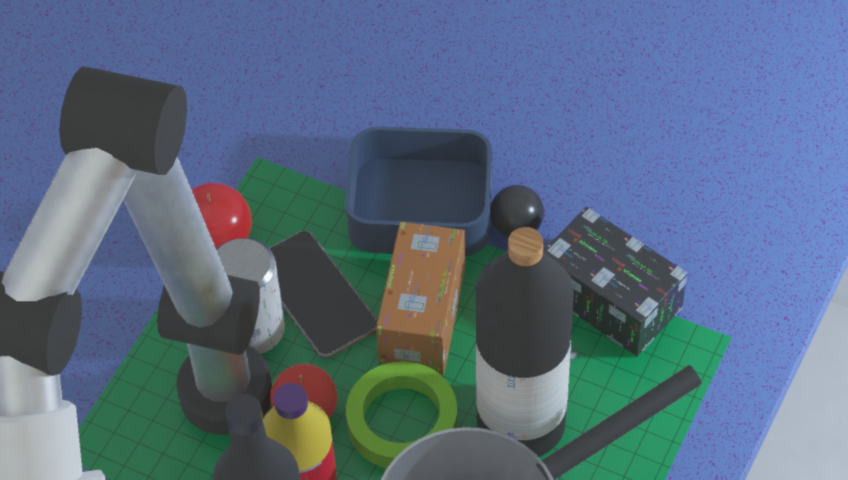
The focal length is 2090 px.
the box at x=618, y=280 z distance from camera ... 6.8 ft.
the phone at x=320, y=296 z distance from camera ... 7.0 ft.
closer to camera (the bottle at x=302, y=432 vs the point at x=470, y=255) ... The bottle at x=302, y=432.
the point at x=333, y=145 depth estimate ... 7.4 ft.
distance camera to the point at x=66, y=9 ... 7.8 ft.
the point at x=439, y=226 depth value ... 7.0 ft.
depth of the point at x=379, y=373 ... 6.8 ft.
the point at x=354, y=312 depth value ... 7.0 ft.
